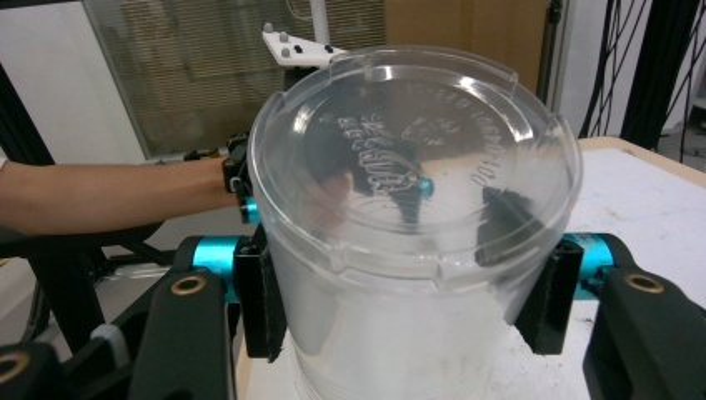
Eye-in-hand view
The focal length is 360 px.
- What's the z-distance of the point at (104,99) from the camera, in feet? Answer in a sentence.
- The image puts the point at (104,99) at a depth of 7.3 feet.
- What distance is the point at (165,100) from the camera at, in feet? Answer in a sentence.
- From the viewpoint of this photo, the point at (165,100) is 7.4 feet away.
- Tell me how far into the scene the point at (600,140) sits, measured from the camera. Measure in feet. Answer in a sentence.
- The image puts the point at (600,140) at a depth of 2.0 feet.
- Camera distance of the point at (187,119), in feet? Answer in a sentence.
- From the viewpoint of this photo, the point at (187,119) is 7.7 feet away.
